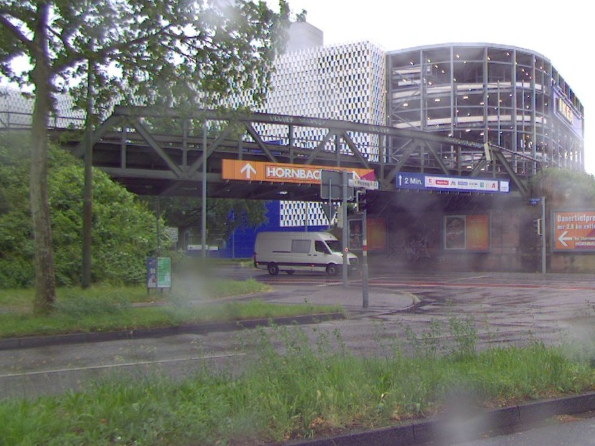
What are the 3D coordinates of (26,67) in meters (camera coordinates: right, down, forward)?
(-5.09, -2.87, 12.83)

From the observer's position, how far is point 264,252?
127 feet

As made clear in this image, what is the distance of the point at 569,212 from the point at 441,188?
9.03 metres

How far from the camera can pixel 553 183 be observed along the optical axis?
38939 mm

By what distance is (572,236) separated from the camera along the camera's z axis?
1487 inches

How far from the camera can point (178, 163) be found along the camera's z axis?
3308 cm

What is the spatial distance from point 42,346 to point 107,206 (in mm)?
15458

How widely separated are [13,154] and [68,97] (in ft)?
49.9

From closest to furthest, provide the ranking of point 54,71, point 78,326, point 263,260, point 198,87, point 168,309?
point 78,326, point 168,309, point 198,87, point 54,71, point 263,260

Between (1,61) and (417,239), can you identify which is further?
(417,239)

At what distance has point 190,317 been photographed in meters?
12.3

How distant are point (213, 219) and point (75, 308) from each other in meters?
60.2

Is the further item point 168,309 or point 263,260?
point 263,260

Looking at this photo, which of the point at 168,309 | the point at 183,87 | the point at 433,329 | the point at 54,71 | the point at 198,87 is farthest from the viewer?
the point at 183,87

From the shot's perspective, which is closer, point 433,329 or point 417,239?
point 433,329

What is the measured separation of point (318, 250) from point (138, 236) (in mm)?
13608

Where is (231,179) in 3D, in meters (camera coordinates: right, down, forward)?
(-3.57, -2.34, 35.23)

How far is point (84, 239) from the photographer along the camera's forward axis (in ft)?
70.2

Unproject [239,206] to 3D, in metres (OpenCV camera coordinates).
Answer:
(-5.78, -1.68, 65.04)

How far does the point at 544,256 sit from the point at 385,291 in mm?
23990

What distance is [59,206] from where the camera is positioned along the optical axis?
25962 millimetres

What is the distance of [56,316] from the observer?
11876 mm

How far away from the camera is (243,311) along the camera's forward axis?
12976 mm
